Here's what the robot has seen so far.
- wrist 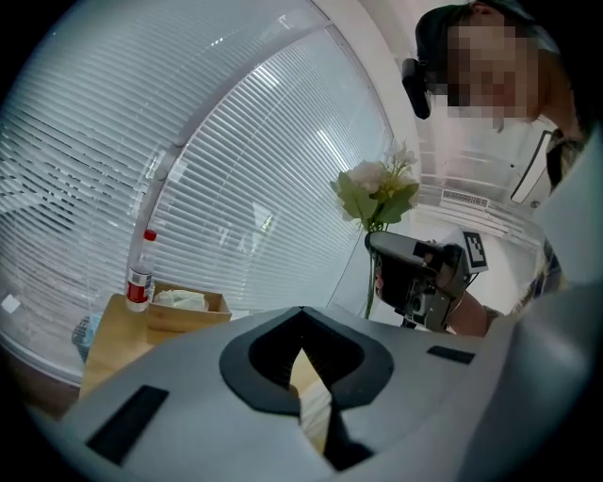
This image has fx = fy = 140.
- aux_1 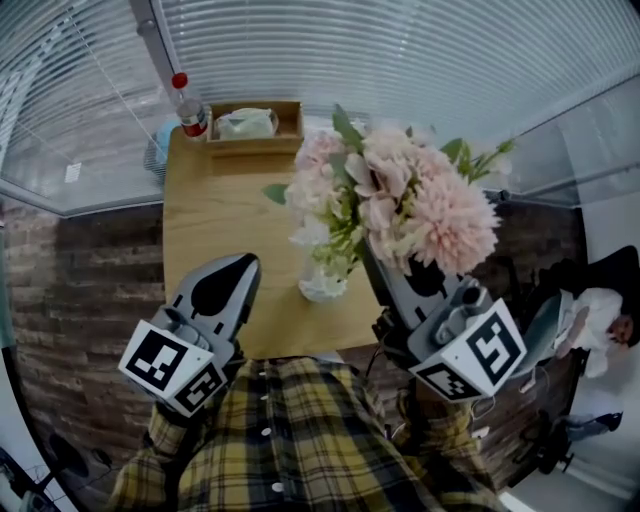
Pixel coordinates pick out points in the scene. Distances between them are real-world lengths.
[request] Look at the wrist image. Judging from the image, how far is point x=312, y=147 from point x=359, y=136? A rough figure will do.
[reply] around 42 cm
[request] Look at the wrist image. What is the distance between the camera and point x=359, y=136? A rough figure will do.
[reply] around 72 cm
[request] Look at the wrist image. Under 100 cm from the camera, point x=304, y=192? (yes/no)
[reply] yes
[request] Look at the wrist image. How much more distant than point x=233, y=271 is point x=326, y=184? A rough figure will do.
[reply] around 18 cm
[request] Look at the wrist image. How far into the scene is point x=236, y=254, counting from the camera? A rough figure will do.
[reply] around 47 cm
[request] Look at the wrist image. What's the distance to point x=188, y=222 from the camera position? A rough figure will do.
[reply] around 35 cm
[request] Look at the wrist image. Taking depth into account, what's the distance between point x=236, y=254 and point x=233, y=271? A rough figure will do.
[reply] around 7 cm
